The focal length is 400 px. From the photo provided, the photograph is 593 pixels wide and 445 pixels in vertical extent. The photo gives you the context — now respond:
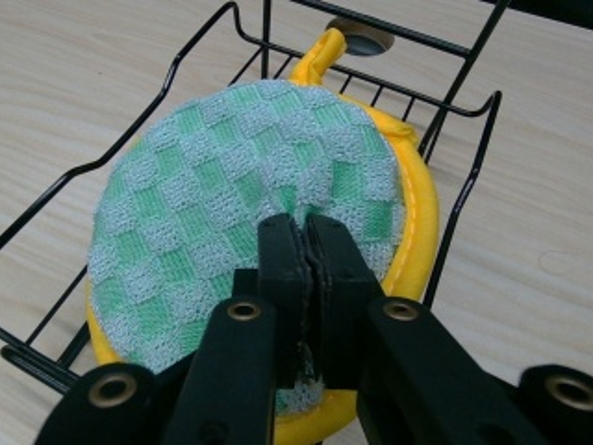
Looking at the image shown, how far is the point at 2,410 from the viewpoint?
154 mm

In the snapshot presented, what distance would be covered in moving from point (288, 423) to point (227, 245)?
4.5 centimetres

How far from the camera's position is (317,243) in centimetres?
8.8

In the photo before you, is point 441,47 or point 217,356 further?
point 441,47

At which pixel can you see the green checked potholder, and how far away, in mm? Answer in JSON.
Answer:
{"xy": [241, 204], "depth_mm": 107}

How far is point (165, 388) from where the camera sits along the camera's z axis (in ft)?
0.200

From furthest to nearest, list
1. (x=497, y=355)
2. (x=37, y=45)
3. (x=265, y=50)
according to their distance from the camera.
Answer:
(x=37, y=45)
(x=265, y=50)
(x=497, y=355)

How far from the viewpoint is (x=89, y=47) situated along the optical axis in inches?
10.58

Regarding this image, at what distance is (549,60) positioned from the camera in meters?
0.298

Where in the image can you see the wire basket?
(56, 186)

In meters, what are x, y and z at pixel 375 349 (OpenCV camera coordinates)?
(0.013, 0.021, 0.068)

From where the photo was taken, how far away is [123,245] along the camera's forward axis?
0.348 ft

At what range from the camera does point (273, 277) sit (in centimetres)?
7.4

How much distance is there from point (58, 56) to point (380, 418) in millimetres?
301

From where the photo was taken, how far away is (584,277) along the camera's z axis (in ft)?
0.693

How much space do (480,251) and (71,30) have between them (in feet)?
1.000

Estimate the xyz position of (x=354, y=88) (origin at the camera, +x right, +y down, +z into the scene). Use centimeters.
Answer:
(3.8, -8.8, 26.7)

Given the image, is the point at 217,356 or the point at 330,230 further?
the point at 330,230

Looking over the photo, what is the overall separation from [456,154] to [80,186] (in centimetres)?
21.6
